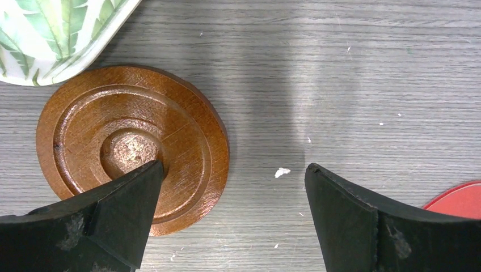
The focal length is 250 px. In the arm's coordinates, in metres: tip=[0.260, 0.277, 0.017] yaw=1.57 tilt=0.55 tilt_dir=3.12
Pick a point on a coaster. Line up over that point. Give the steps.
Coaster: at (127, 116)
Going straight down, the gripper lands at: (232, 163)
Error right in the picture: about -0.058 m
Error up in the picture: about 0.034 m
Picture right, in the arm's axes = (cos(yaw), sin(yaw)) = (cos(1.57), sin(1.57)) = (0.001, 1.000)
Picture up, in the arm's axes = (-sin(yaw), cos(yaw)) = (-1.000, 0.001)
Move = error right * picture right + error up * picture up = -0.058 * (0.001, 1.000) + 0.034 * (-1.000, 0.001) = (-0.034, -0.058) m
Target = tip + move = (0.260, 0.277) + (-0.034, -0.058) = (0.226, 0.219) m
Length of the move = sqrt((-0.034)^2 + (-0.058)^2) = 0.067 m
Lined up before the move (within 0.02 m)? 0.067 >= 0.02, so no
